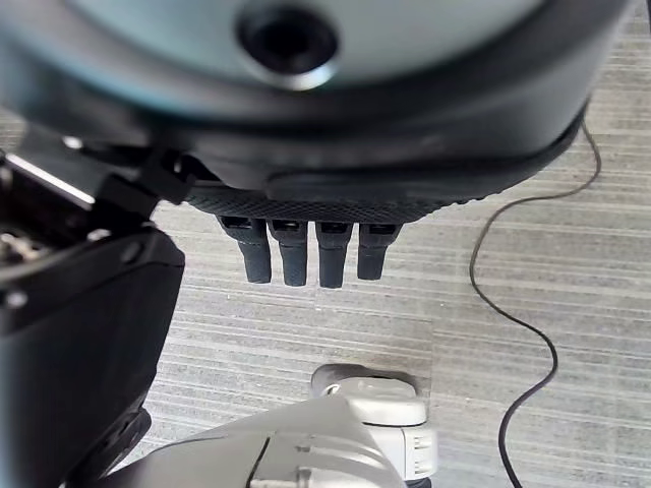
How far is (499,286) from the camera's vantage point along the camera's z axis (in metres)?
0.572

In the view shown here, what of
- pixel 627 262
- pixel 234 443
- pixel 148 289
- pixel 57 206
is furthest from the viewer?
pixel 627 262

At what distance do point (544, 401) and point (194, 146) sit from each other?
0.714 meters

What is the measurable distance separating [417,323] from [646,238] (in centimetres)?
43.1

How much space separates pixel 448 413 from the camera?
0.571m

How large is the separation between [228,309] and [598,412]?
28.35 inches

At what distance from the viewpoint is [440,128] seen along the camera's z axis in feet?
0.192

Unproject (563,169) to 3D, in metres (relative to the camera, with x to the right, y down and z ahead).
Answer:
(0.444, -0.159, 0.572)

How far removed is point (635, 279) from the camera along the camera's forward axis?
544 millimetres

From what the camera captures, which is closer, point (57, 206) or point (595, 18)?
point (595, 18)

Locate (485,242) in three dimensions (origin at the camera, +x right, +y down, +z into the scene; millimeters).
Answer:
(304, -23, 581)

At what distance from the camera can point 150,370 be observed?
0.095 m

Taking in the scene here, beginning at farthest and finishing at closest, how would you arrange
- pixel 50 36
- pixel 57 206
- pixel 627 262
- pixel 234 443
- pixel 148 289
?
pixel 627 262 > pixel 234 443 > pixel 148 289 > pixel 57 206 > pixel 50 36

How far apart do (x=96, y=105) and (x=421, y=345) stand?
612 millimetres

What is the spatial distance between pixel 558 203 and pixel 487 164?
2.115 feet

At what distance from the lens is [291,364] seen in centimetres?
62.5

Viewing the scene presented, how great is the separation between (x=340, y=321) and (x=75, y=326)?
1.854 ft

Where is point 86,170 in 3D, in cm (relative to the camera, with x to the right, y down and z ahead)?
(-4.9, -1.7, 6.3)

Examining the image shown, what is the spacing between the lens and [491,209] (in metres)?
0.583

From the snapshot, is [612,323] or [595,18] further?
[612,323]

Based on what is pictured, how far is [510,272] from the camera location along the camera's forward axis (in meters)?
0.571

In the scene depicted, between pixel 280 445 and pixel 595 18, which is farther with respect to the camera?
pixel 280 445

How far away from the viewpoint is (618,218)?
55.3cm
